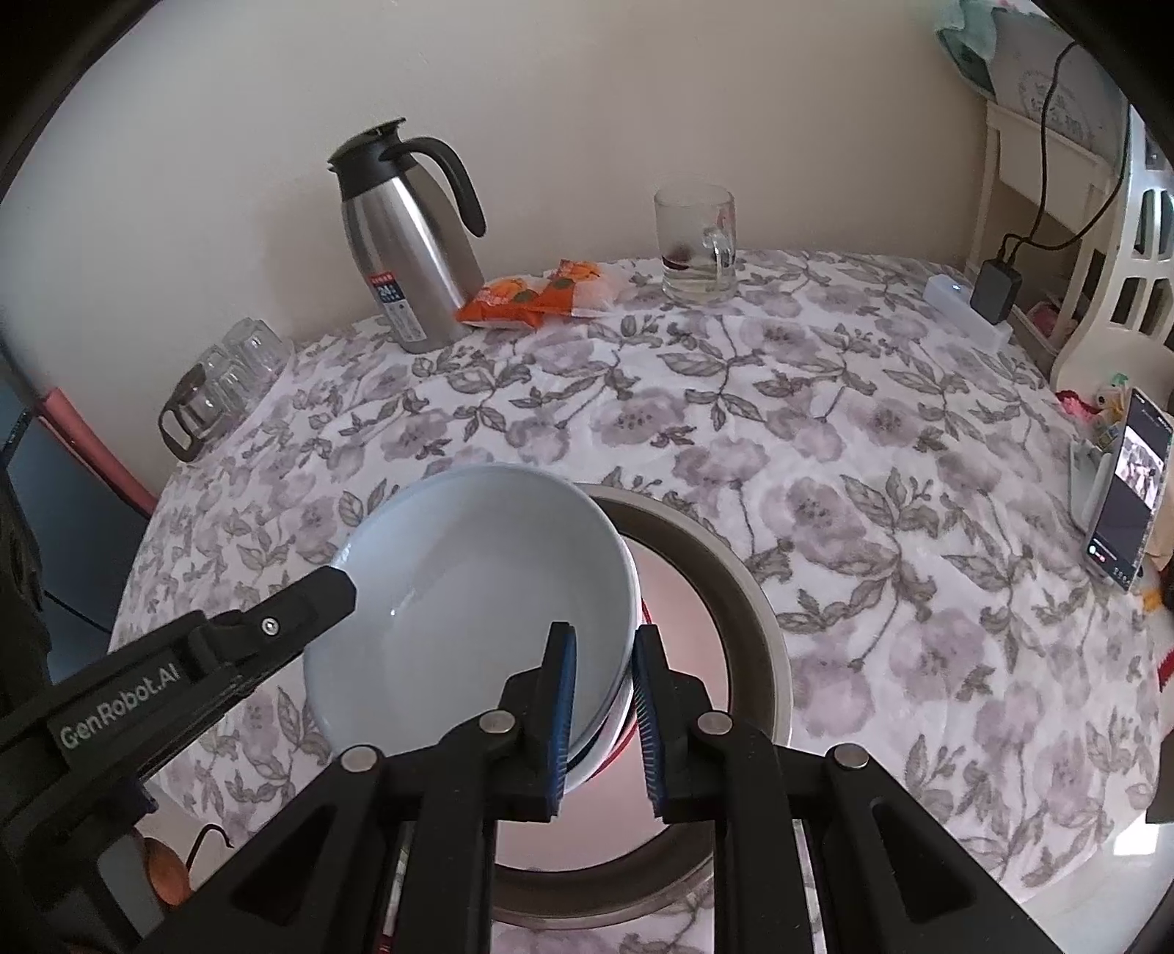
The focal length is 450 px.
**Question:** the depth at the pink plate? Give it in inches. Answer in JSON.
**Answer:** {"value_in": 6.7}

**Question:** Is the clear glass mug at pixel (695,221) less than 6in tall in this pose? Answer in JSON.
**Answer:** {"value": true}

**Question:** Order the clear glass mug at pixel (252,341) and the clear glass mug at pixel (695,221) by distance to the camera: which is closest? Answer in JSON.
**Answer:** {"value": "clear glass mug at pixel (695,221)"}

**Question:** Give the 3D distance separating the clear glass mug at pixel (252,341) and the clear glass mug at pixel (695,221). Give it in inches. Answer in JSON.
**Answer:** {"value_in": 25.1}

